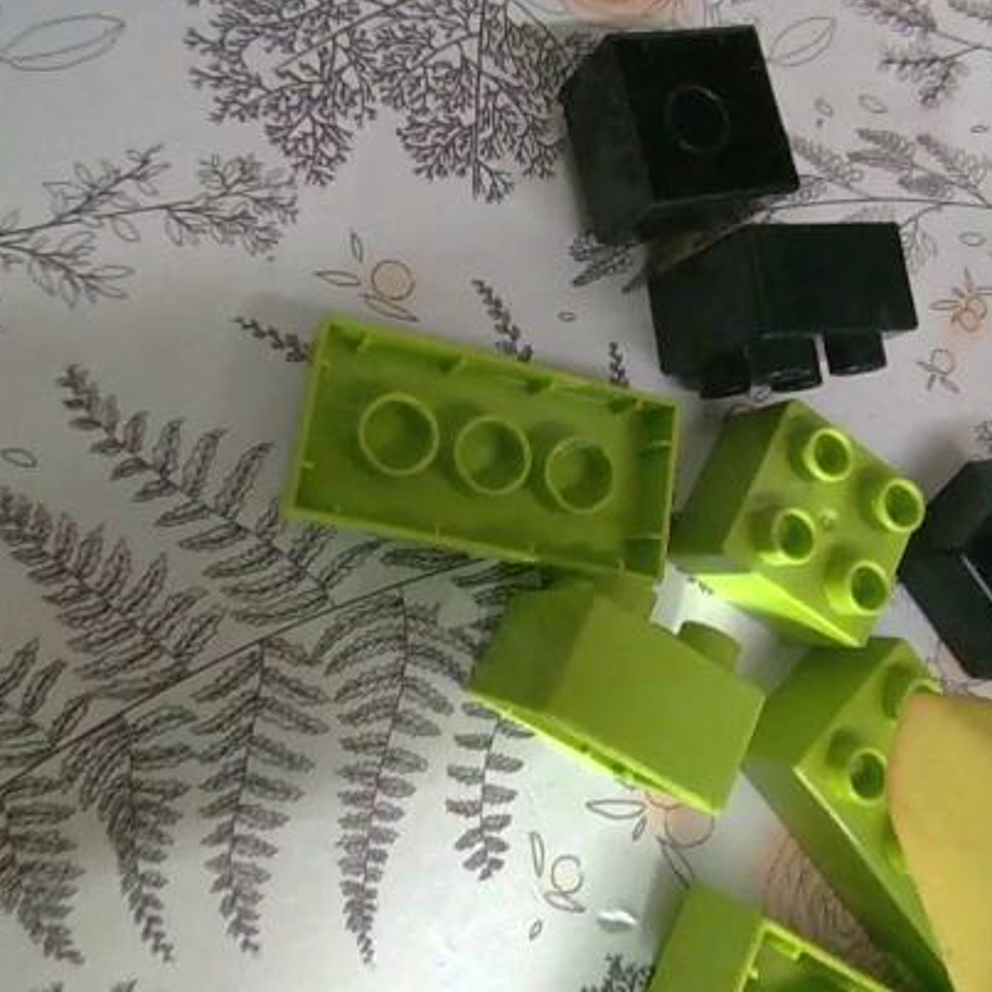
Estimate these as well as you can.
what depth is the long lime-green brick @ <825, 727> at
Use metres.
About 0.157 m
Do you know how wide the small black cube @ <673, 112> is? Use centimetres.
About 3.6 cm
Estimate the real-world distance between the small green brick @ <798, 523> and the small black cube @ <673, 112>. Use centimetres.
About 7.3 cm
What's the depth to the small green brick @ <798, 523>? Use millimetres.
About 158 mm
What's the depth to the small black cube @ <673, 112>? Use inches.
About 6.5 in
